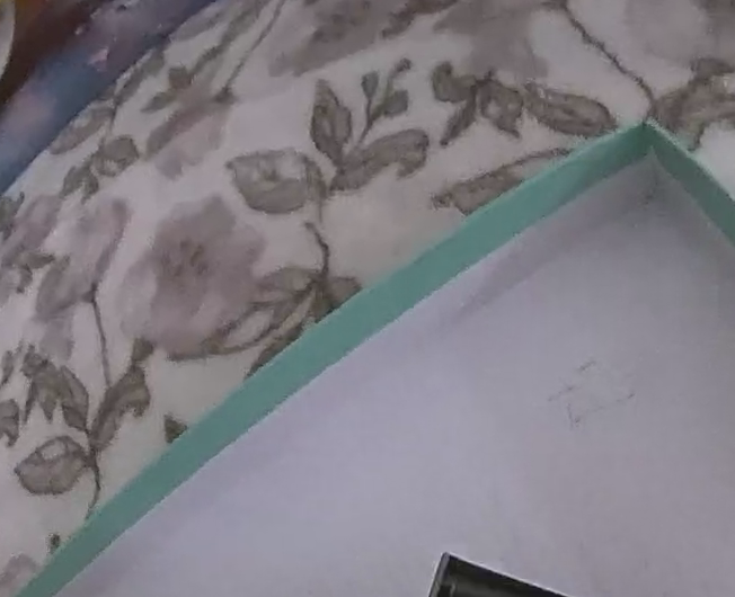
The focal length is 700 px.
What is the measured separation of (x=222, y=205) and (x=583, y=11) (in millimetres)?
146

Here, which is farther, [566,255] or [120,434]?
[120,434]

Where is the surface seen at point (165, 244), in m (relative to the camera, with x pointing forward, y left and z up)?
(0.270, 0.082, 0.023)

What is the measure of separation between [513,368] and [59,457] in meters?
0.191

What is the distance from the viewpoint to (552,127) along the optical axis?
0.657 ft

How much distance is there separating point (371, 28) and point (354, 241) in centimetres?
10.2

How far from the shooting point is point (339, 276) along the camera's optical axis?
21.6cm

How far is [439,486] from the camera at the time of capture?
168 mm

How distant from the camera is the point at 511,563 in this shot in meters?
0.150

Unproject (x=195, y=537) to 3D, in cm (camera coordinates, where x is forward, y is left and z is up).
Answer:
(20.2, 5.6, -7.0)

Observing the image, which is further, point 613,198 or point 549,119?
point 549,119

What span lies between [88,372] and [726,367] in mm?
234

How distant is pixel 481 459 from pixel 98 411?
161 millimetres

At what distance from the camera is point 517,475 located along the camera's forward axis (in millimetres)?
159

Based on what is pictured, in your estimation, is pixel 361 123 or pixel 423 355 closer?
pixel 423 355

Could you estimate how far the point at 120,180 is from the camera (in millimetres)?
310

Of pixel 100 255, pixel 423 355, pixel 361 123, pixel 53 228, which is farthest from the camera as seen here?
pixel 53 228

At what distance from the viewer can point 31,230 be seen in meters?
0.347

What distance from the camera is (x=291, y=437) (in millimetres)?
193

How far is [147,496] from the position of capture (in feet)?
0.632

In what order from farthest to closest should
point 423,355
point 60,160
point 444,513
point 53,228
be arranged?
1. point 60,160
2. point 53,228
3. point 423,355
4. point 444,513

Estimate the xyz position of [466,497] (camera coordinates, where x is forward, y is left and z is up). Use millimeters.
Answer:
(163, -24, -48)

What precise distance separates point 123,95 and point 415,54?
186 millimetres
